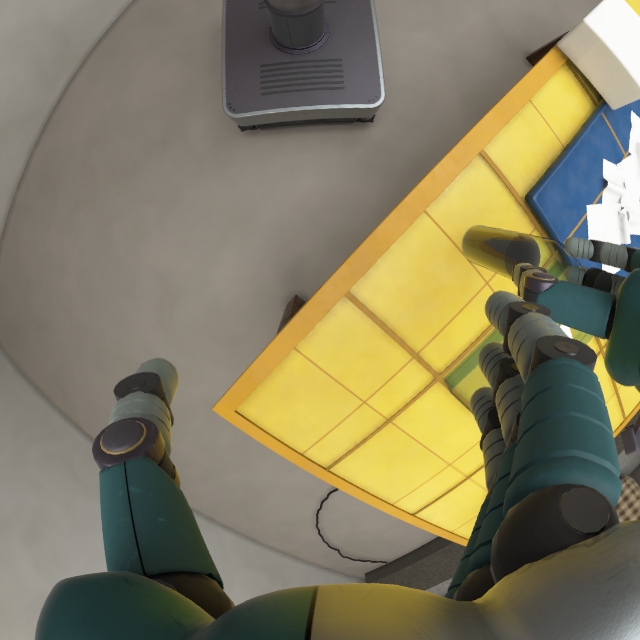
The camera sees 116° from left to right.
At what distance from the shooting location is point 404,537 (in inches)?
79.34

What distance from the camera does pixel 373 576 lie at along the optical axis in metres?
2.16

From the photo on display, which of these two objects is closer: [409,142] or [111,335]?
[409,142]

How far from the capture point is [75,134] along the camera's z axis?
41.28 inches

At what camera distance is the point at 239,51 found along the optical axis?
0.76 meters

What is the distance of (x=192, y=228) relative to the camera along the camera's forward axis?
1.24 metres

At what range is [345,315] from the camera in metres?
0.59

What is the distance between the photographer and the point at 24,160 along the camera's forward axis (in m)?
1.04

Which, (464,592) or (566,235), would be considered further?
(566,235)

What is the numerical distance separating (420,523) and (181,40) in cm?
213.3

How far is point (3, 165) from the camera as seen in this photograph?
2.971 ft

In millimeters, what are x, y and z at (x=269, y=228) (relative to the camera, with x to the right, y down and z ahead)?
(-208, -376, 1249)

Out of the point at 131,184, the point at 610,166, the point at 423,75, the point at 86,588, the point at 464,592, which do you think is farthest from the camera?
the point at 131,184

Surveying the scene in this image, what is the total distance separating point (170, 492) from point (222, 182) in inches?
51.28

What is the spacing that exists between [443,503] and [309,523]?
1490 millimetres

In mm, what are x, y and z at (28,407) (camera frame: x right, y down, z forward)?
(-1970, 591, 1426)

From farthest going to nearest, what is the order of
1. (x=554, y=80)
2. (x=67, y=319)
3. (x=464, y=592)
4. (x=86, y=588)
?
(x=67, y=319)
(x=554, y=80)
(x=464, y=592)
(x=86, y=588)

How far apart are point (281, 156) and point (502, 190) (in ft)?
3.00

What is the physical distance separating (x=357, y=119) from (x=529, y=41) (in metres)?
1.11

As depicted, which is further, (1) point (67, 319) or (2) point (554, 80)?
(1) point (67, 319)

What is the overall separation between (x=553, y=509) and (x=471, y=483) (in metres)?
0.95

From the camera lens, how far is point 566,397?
6.9cm

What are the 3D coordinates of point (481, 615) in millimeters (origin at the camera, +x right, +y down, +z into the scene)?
(23, 43, 27)
